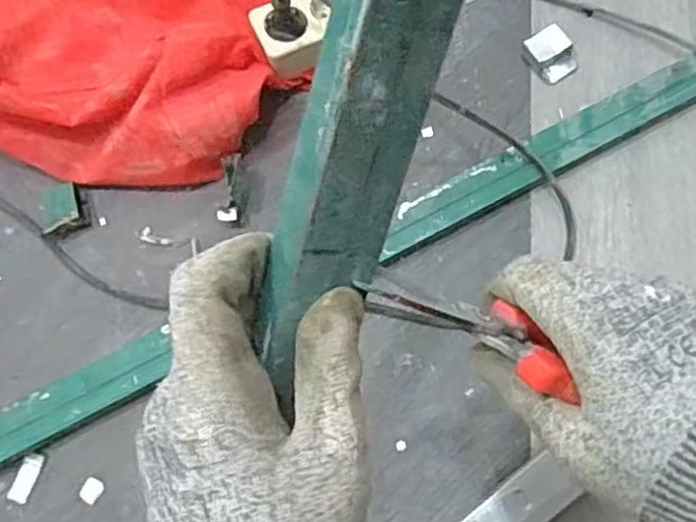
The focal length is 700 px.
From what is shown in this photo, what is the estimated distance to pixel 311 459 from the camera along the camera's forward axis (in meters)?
0.243

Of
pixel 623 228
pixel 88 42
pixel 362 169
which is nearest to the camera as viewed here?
pixel 362 169

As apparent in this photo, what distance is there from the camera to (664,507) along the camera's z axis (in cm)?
25.2

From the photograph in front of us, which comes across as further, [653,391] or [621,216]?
[621,216]

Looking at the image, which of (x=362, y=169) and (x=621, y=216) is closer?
(x=362, y=169)

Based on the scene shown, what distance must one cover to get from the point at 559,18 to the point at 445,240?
0.251m

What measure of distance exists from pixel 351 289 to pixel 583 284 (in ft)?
0.339

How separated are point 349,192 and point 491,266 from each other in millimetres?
377

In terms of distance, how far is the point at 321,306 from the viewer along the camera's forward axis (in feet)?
0.849

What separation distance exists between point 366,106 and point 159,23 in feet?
1.605

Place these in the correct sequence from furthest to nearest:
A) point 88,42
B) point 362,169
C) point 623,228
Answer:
1. point 88,42
2. point 623,228
3. point 362,169

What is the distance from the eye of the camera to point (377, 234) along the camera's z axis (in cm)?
26.3

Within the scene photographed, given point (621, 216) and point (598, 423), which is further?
point (621, 216)

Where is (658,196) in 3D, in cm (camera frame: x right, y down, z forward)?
(27.6, -5.7, 58.5)

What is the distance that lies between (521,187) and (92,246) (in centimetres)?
37.9

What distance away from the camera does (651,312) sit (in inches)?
10.63

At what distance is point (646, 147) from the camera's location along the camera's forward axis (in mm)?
599

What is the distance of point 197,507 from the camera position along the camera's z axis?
23.9cm

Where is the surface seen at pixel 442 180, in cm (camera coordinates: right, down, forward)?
(8.7, -7.2, 61.1)

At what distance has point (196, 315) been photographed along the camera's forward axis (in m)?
0.238

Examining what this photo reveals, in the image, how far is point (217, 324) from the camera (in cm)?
23.9

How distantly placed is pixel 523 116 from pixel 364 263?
1.356ft

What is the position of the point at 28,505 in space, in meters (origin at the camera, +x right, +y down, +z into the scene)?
(-0.243, 0.189, 0.601)
